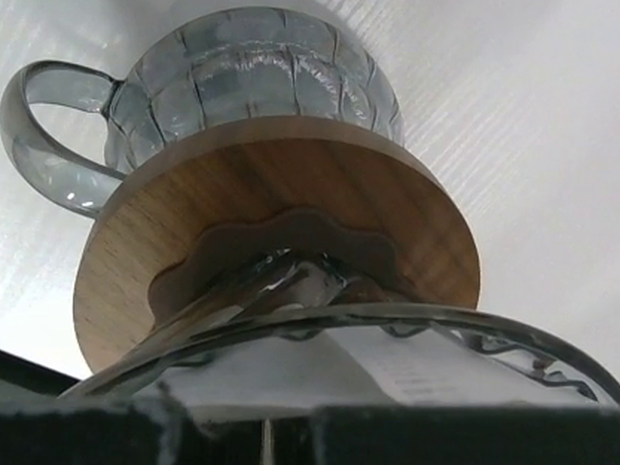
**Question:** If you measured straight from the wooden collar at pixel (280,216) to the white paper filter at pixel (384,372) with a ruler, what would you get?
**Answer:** roughly 2.3in

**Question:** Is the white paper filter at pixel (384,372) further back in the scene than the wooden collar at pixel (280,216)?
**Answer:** no

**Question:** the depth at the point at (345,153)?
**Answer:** roughly 5.0in

